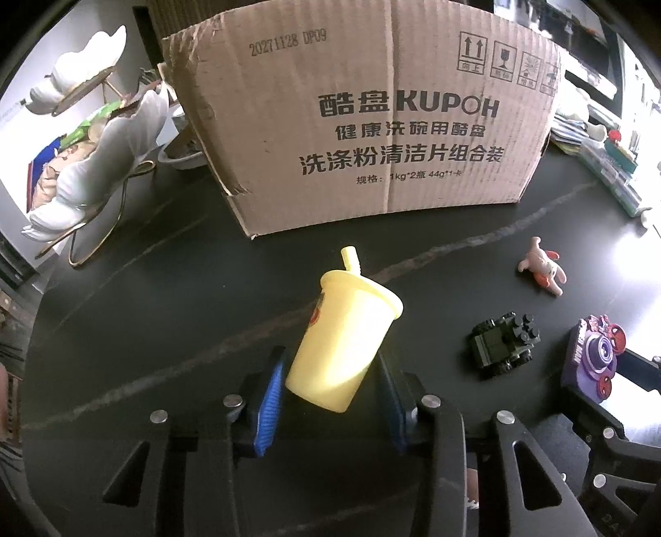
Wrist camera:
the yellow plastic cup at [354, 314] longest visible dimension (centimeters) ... 5.5
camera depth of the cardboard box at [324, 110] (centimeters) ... 10.3
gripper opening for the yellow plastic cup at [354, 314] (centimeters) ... 3.2
